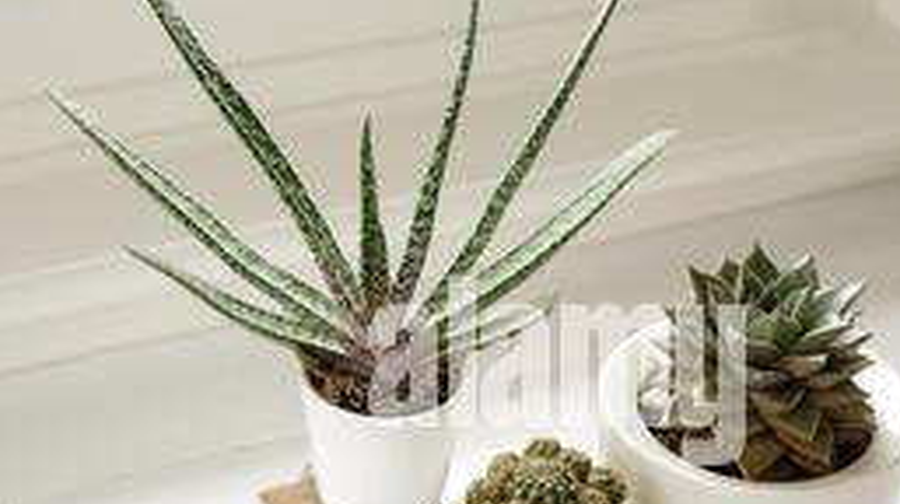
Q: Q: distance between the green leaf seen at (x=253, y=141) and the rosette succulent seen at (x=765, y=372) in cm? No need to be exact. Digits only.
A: 22
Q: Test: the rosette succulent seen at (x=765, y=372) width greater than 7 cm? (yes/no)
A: yes
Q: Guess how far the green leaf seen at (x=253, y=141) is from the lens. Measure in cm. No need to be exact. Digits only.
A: 108
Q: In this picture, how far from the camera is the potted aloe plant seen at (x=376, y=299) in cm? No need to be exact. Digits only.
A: 111
